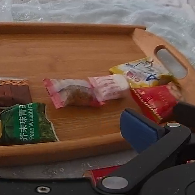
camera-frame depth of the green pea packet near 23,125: 0.239 m
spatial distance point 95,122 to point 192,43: 0.347 m
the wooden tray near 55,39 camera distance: 0.409 m
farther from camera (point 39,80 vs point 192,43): Point 192,43
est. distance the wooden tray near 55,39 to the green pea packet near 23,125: 0.211 m
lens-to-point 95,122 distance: 0.296 m
